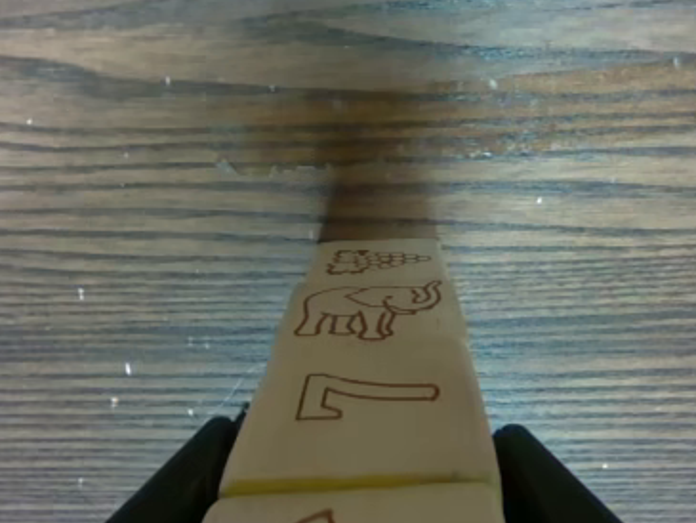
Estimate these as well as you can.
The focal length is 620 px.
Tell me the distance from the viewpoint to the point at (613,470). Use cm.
around 16.7 centimeters
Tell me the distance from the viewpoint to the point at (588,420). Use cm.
around 16.3 centimeters
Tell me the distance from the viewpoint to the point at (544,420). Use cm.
around 16.4 centimeters
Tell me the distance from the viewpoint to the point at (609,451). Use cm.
around 16.5 centimeters
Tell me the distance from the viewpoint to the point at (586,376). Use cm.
around 15.9 centimeters
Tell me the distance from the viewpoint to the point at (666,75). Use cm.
around 13.5 centimeters
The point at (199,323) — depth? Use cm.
around 16.1 centimeters
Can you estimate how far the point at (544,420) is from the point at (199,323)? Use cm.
around 9.4 centimeters
